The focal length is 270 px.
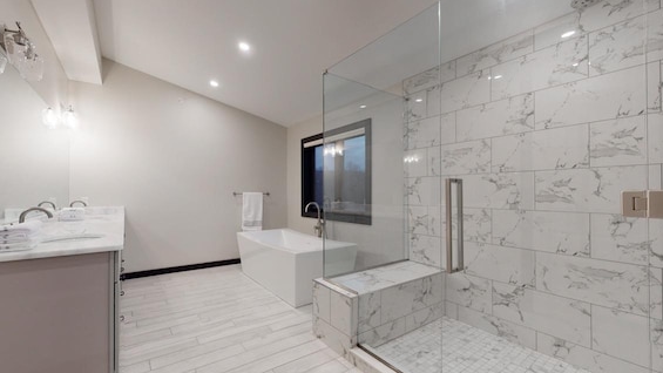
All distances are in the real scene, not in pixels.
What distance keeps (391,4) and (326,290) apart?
7.34 ft

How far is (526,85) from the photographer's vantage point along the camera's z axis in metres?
2.19

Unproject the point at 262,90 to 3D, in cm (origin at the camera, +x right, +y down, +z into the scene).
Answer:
(-97, -132, 369)

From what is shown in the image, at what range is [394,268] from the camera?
265 cm

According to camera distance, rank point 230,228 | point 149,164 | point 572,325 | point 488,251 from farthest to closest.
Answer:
point 230,228 → point 149,164 → point 488,251 → point 572,325

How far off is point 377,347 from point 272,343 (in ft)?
2.65

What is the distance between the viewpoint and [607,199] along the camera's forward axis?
70.9 inches

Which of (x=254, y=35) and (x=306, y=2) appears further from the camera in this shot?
(x=254, y=35)

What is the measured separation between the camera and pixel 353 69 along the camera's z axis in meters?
2.82

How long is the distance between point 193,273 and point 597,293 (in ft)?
14.0

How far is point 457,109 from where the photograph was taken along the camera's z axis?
8.48 feet

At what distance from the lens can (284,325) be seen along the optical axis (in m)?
2.35

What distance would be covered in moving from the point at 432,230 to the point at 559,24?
185cm

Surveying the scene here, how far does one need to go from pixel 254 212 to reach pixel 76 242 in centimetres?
292

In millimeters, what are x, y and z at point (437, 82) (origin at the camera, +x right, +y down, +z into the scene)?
(1017, -1009, 2678)

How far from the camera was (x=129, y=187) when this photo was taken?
3.51 metres

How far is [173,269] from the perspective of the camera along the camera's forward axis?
3763 millimetres

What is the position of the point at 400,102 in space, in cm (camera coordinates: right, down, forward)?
(74, -91, 296)

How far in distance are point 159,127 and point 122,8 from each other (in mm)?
1598

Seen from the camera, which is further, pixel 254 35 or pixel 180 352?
pixel 254 35

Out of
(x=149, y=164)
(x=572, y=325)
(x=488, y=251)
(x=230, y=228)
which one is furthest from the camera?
(x=230, y=228)

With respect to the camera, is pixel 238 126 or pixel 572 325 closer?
pixel 572 325

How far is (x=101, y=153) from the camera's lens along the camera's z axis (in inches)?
131
